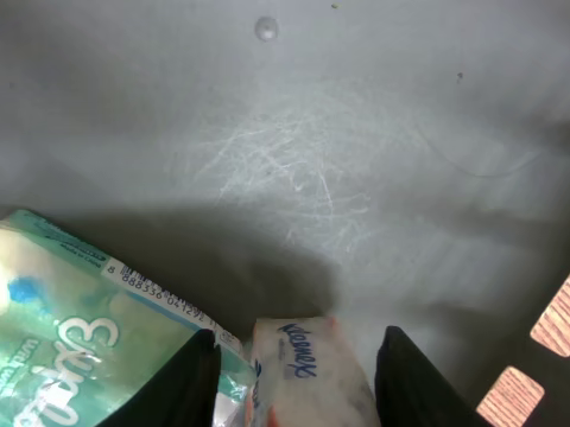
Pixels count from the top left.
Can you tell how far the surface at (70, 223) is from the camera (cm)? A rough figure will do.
11

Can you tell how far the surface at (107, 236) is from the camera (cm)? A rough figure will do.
11

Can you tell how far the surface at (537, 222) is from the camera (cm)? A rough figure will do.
13

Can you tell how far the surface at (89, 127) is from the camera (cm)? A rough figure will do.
10

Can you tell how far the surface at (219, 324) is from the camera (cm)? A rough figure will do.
12

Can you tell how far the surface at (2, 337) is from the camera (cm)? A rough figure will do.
8

